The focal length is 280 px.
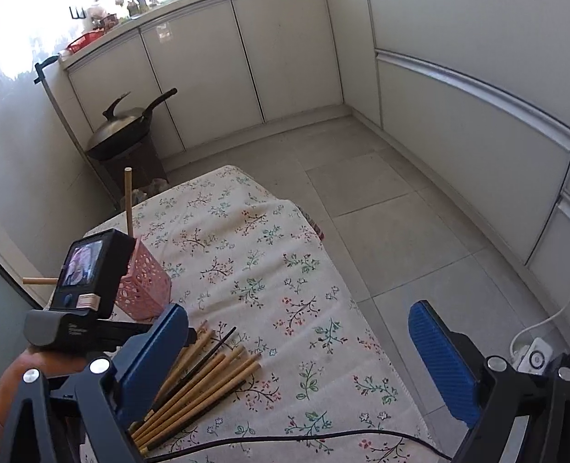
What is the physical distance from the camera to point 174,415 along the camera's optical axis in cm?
26.7

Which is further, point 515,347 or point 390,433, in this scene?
point 515,347

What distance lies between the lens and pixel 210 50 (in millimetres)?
1003

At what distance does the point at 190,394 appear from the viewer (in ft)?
0.928

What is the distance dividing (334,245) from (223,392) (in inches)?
21.79

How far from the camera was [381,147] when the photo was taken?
1.076m

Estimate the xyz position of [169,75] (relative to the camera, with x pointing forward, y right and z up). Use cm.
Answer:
(102.8, -51.3, 67.8)

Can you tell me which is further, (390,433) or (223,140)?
(223,140)

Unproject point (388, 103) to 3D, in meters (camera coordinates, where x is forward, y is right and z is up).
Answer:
(0.870, 0.358, 0.451)

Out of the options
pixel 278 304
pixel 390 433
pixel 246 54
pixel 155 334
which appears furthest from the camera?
pixel 246 54

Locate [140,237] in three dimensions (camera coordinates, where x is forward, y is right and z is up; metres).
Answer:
(0.533, -0.300, -0.012)

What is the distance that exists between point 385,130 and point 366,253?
544 mm

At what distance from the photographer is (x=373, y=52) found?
80.3 centimetres

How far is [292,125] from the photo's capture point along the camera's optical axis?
4.385 ft

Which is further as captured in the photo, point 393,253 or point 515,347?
point 393,253

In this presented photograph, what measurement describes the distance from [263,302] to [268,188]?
0.726 m

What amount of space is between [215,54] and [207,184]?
78.4 cm

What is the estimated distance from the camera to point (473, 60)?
409mm

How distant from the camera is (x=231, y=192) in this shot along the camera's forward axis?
0.560 metres

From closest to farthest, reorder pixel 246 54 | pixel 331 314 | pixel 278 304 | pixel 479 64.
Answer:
pixel 331 314 → pixel 278 304 → pixel 479 64 → pixel 246 54

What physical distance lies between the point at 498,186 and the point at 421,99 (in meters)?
0.341

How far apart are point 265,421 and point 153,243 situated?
15.15 inches

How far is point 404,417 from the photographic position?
21.8cm
